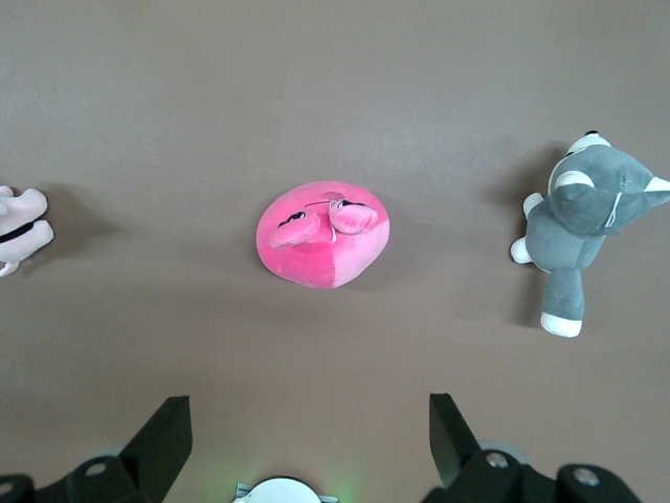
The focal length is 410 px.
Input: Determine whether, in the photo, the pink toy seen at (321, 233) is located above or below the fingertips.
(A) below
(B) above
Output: B
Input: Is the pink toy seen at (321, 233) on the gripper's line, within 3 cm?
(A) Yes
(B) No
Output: B
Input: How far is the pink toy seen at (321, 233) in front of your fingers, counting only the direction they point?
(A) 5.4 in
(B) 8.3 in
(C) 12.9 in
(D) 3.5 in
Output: C
